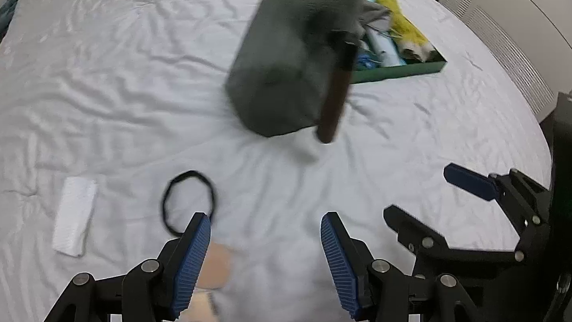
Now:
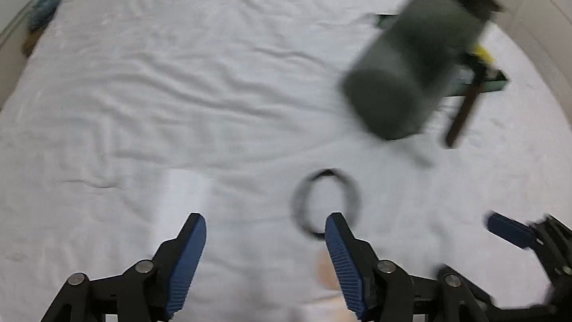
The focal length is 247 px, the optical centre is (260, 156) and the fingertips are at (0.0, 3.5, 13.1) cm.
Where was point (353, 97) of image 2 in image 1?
[233, 96]
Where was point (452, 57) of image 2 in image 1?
[320, 39]
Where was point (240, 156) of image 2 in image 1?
[121, 163]
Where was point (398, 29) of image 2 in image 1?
[260, 17]
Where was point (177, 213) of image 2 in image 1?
[71, 214]
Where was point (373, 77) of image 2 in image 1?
[243, 73]
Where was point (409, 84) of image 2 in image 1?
[278, 76]
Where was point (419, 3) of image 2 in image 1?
out of view
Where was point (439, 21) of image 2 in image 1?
[299, 1]
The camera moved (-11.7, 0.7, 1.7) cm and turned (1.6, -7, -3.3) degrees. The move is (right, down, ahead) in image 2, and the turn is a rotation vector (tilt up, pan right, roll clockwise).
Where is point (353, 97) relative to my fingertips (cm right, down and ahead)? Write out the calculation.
Match in image 1: (233, 96)
Lens distortion: too large to triangulate
Estimated depth ≈ 30.4 cm
Right of the camera ≈ 12.3 cm
Down from the camera ≈ -7.8 cm
Offset = (right, down, depth) - fingertips = (12.3, -7.8, 30.4) - (0.0, 3.5, 13.1) = (12.3, -11.3, 17.3) cm
Between the fingers? no
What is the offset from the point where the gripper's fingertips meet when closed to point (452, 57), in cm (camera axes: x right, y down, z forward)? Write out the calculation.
Match in image 1: (320, 39)
Lens distortion: too large to triangulate
Estimated depth ≈ 17.5 cm
Right of the camera ≈ 19.0 cm
Down from the camera ≈ -9.9 cm
Offset = (right, down, depth) - fingertips = (19.0, -9.9, 17.5) - (0.0, 3.5, 13.1) = (19.0, -13.4, 4.4) cm
Between the fingers? no
